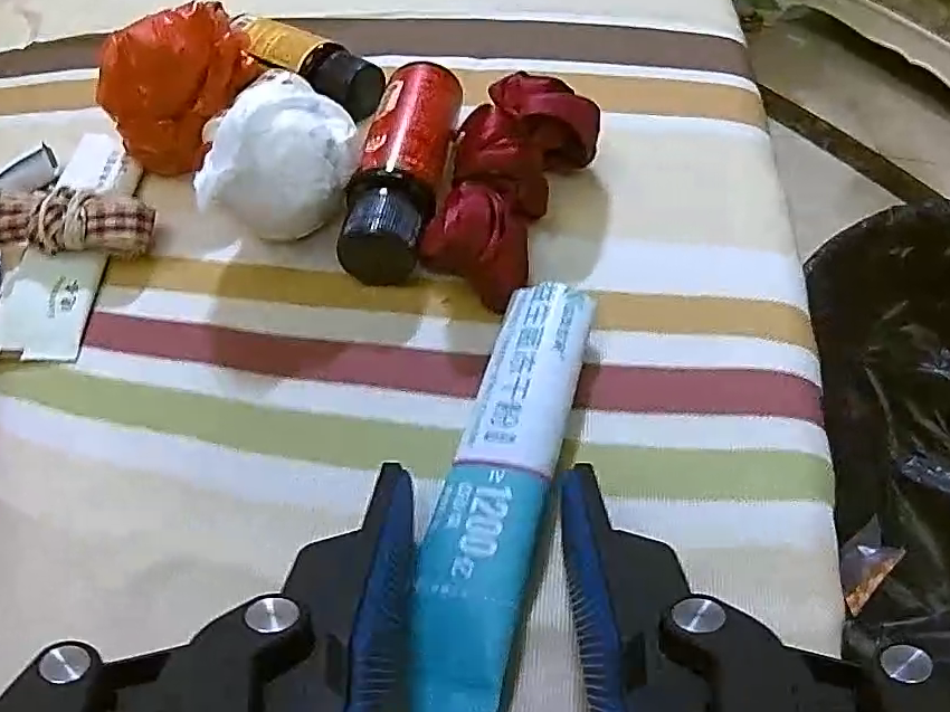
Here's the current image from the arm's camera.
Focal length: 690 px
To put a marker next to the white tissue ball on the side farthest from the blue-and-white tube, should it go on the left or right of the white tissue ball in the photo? left
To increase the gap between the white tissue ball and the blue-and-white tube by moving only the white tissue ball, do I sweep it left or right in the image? left
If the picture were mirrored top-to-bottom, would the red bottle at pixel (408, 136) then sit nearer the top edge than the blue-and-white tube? no
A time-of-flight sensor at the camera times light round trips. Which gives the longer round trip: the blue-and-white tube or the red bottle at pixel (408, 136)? the red bottle
